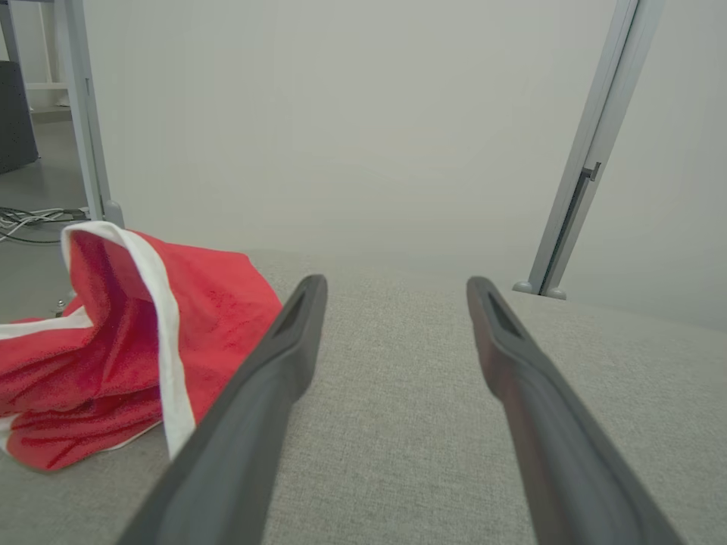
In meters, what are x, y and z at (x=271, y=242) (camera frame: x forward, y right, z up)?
(0.879, -0.208, 0.068)

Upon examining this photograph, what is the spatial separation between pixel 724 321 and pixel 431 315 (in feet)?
2.392

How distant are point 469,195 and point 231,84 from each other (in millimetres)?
518

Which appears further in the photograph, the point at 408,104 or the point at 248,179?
the point at 248,179

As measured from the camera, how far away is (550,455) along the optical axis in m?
0.058

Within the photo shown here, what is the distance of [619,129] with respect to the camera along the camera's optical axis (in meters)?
0.590

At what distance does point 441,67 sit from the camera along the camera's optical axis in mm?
630

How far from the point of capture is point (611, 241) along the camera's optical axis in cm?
67.2

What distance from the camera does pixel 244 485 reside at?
0.199ft

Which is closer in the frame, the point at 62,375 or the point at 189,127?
the point at 62,375

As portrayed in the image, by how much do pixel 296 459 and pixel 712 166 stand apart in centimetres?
79.0

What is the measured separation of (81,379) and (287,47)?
0.670 meters

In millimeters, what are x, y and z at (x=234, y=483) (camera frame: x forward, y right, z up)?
(59, -19, -32)

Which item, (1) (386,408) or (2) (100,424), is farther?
(1) (386,408)

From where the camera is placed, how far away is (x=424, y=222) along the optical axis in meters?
0.760

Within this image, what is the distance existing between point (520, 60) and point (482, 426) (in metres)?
0.603

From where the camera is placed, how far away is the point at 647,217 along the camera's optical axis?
635mm

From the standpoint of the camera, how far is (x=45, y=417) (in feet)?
0.721

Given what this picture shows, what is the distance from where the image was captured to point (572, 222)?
68.2 centimetres

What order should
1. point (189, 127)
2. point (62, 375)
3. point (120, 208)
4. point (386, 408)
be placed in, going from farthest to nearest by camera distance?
1. point (120, 208)
2. point (189, 127)
3. point (386, 408)
4. point (62, 375)

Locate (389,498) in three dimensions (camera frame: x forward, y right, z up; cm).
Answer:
(21.4, 1.5, -13.0)

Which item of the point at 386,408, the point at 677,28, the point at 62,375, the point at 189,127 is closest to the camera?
the point at 62,375

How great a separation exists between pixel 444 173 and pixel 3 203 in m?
1.748
